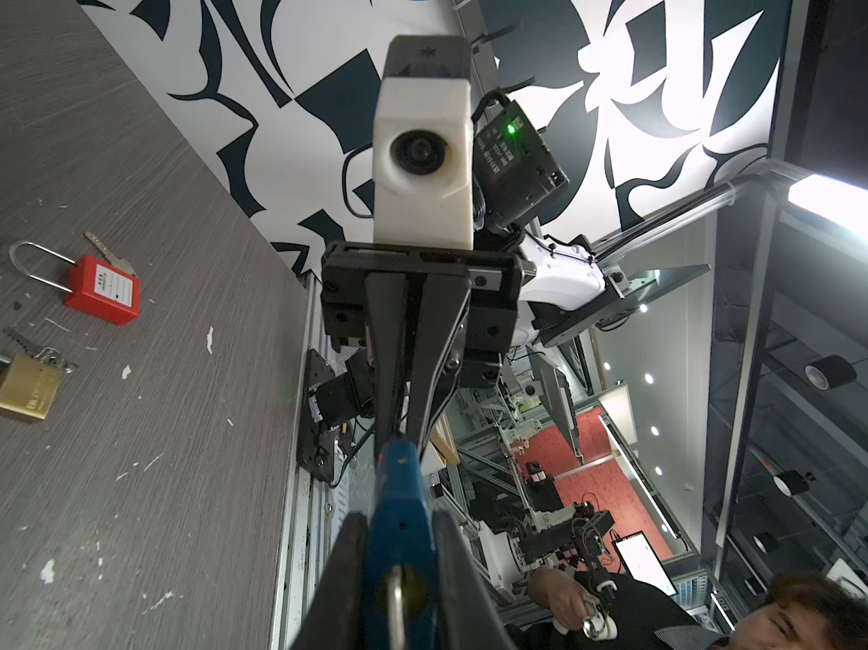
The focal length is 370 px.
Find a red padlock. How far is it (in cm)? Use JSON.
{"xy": [104, 291], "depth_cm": 30.1}
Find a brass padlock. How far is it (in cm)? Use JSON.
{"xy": [22, 396], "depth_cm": 23.1}
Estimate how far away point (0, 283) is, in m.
0.255
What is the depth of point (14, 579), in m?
0.202
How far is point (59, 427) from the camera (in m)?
0.251
